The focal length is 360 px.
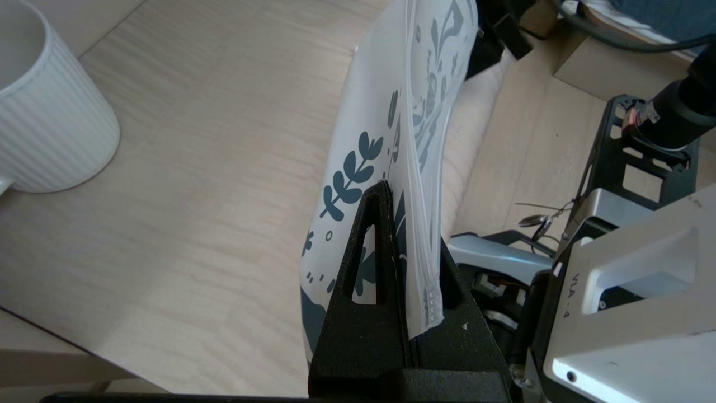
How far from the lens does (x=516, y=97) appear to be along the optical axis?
53.66 inches

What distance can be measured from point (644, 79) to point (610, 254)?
1.207m

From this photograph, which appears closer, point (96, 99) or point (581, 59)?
point (96, 99)

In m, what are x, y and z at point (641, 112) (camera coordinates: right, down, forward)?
(0.442, -0.144, 0.562)

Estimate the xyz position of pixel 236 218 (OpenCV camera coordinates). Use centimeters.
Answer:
(-9.2, 1.0, 28.0)

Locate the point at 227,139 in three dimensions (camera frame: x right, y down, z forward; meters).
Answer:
(-0.109, -0.056, 0.307)

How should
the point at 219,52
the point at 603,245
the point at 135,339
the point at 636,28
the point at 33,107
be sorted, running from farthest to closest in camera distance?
1. the point at 636,28
2. the point at 603,245
3. the point at 219,52
4. the point at 135,339
5. the point at 33,107

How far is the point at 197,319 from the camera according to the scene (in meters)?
0.247

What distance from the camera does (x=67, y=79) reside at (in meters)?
0.229

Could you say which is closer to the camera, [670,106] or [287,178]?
[287,178]

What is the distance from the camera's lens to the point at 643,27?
108.2cm

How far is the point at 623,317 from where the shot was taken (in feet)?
1.140

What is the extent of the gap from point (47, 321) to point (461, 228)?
1025 millimetres

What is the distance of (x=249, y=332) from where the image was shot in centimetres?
25.0

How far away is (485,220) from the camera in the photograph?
1142 millimetres

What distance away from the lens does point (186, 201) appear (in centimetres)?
27.9

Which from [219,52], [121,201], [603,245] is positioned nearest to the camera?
[121,201]

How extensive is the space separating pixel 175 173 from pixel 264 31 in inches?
6.83

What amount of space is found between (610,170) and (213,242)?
0.571 meters

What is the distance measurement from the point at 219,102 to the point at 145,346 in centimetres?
20.2

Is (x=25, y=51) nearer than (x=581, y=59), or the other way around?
(x=25, y=51)

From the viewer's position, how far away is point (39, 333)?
0.746 feet

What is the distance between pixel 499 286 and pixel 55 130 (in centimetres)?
89.8
